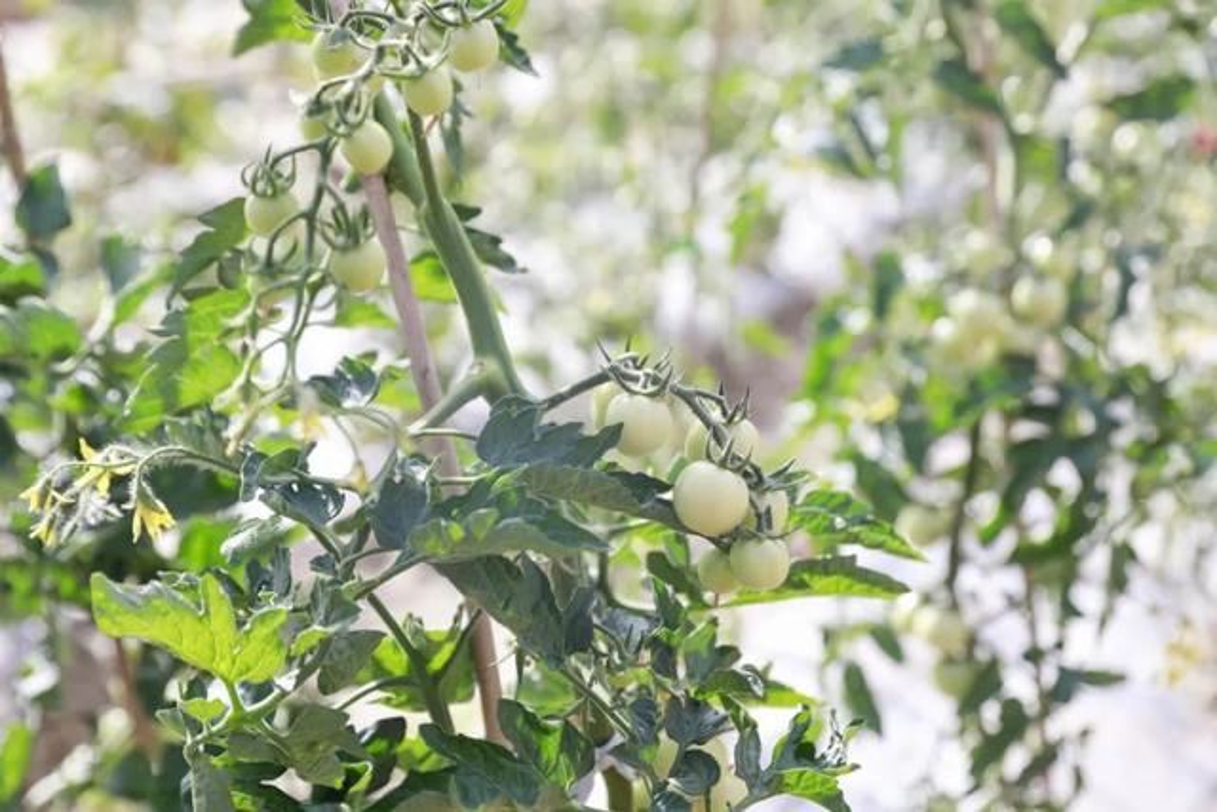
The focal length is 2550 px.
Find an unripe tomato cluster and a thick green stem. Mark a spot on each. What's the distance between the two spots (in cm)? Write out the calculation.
Unripe tomato cluster: pixel (706, 489), depth ≈ 81.3 cm
Thick green stem: pixel (451, 250), depth ≈ 88.8 cm
Difference across the image ≈ 11.8 cm
Depth difference = 88.8 - 81.3 = 7.5 cm
Total distance = √(difference across the image² + depth difference²) = √(11.8² + 7.5²) = 14.0 cm
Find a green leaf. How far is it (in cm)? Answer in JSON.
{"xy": [193, 626], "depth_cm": 77.6}
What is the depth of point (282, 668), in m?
0.788
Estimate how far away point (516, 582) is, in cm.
82.4
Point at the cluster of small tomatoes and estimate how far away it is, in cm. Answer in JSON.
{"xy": [367, 137], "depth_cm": 85.1}
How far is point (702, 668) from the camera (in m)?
0.827
